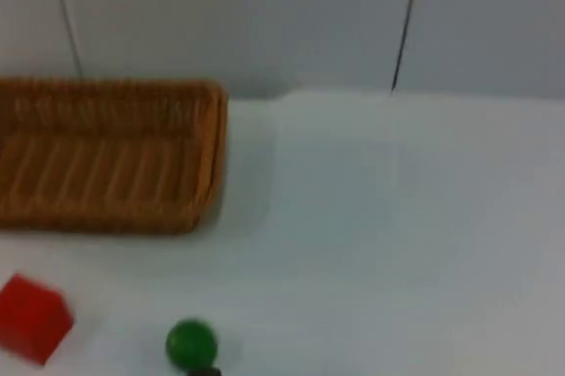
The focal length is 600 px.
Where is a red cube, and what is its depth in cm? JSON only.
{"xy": [27, 317], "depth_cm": 48.8}
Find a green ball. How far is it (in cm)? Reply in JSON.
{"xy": [192, 344], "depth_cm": 48.6}
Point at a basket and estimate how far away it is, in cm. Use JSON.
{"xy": [83, 215], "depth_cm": 54.6}
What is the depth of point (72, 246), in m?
0.60
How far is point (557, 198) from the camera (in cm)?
61.8
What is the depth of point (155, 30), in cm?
71.9
